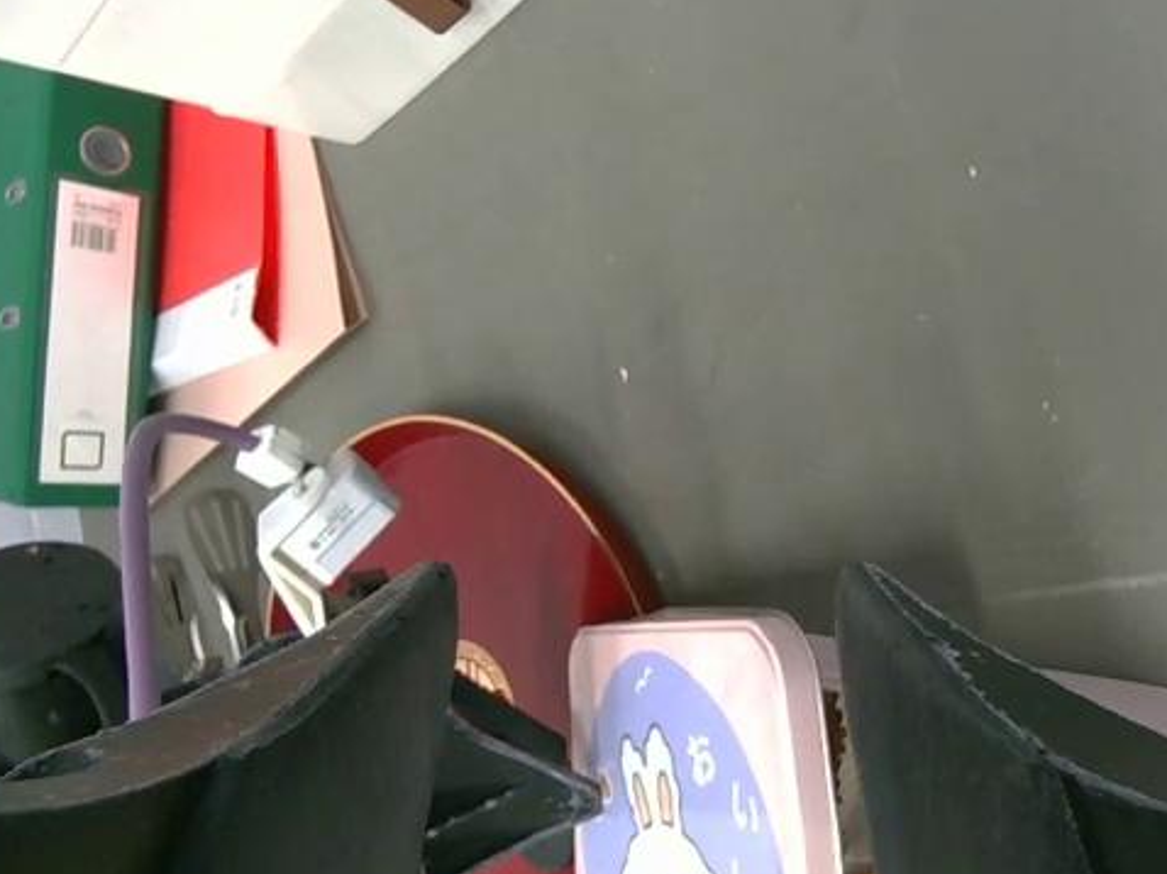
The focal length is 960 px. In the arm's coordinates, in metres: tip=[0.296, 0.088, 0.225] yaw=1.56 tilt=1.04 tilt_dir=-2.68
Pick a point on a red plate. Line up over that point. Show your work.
Red plate: at (548, 567)
Going straight down, the gripper lands at: (1043, 518)
Error right in the image ≈ -0.226 m
Error up in the image ≈ -0.032 m
Image right, in the arm's axes = (cos(yaw), sin(yaw)) = (cos(1.56), sin(1.56)) = (0.011, 1.000)
Image up, in the arm's axes = (-sin(yaw), cos(yaw)) = (-1.000, 0.011)
Move = error right × image right + error up × image up = -0.226 × (0.011, 1.000) + (-0.032) × (-1.000, 0.011) = (0.030, -0.226) m
Target = tip + move = (0.296, 0.088) + (0.030, -0.226) = (0.326, -0.138) m
Distance to move = √(0.030² + (-0.226)²) = 0.228 m
Lined up already (within 0.02 m)? 0.228 ≥ 0.02, so no
